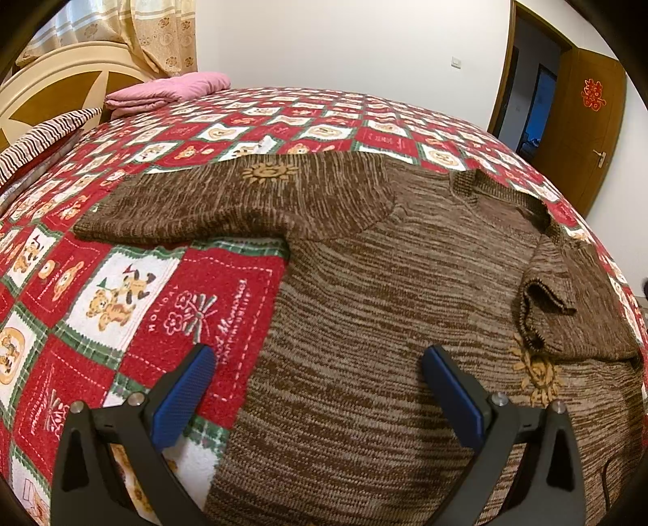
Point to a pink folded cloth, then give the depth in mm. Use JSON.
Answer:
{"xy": [170, 89], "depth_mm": 675}

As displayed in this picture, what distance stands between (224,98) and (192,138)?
55.7cm

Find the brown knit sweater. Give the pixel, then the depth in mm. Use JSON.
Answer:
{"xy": [385, 304], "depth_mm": 129}

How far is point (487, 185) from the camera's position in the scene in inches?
10.13

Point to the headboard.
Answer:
(61, 89)

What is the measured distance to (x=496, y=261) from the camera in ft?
0.546

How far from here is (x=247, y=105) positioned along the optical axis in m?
0.543

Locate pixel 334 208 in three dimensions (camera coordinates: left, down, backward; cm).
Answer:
(-1.3, -5.1, -18.1)

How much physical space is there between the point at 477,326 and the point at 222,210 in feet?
0.579

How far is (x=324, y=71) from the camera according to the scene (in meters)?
1.399

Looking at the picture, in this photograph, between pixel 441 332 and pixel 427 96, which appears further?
pixel 427 96

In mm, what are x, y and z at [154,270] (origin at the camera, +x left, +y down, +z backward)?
(111, -5, -145)

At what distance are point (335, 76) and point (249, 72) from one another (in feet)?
2.157

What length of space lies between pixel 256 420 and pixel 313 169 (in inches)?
8.74

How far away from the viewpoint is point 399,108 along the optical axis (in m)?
0.733

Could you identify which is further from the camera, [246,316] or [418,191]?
[418,191]

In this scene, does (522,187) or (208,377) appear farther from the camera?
(522,187)

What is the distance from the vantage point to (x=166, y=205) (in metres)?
0.192

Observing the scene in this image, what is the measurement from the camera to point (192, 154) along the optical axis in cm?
29.6

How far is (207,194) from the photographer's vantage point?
201 millimetres

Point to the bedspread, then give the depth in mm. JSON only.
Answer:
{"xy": [122, 283], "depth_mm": 134}
